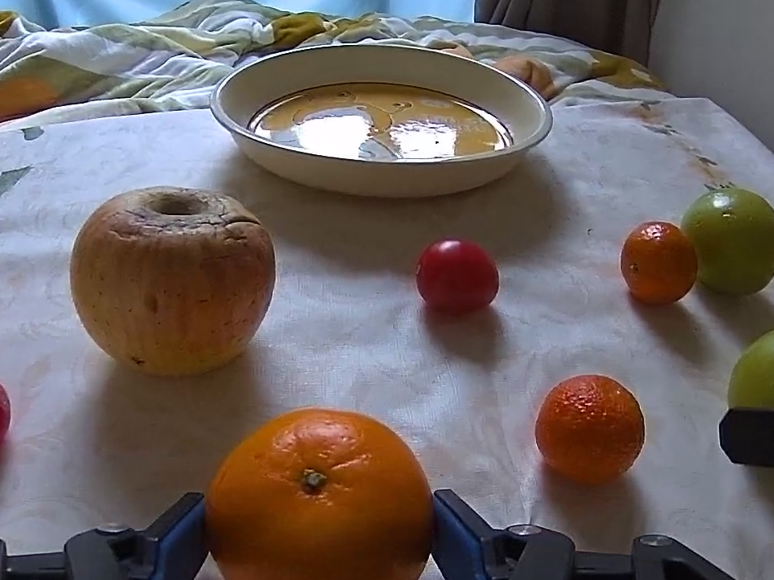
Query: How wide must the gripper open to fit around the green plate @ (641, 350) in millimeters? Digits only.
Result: No green plate visible.
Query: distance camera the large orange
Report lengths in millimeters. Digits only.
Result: 125
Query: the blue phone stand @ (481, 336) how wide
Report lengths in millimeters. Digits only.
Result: No blue phone stand in this image.
